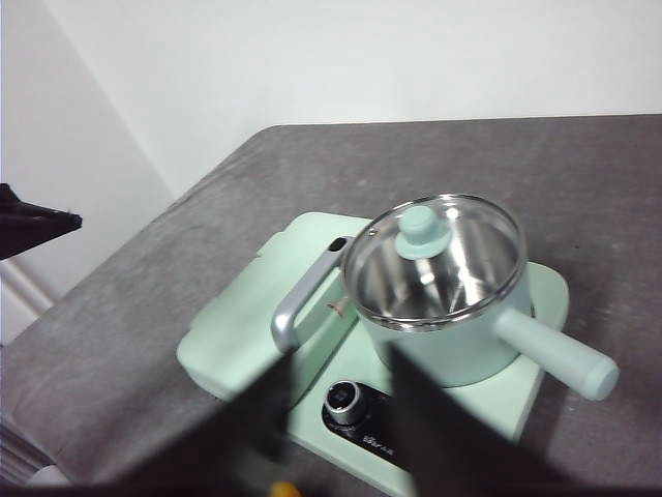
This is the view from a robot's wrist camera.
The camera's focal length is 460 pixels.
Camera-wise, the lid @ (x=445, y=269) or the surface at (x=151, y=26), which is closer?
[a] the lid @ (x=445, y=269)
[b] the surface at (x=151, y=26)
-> a
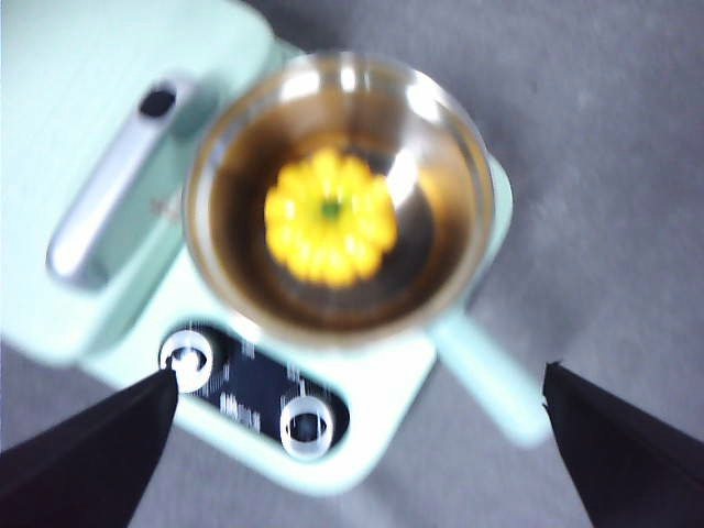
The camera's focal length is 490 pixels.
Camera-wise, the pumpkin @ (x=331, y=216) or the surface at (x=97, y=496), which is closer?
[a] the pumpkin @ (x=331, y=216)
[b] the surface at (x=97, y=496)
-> b
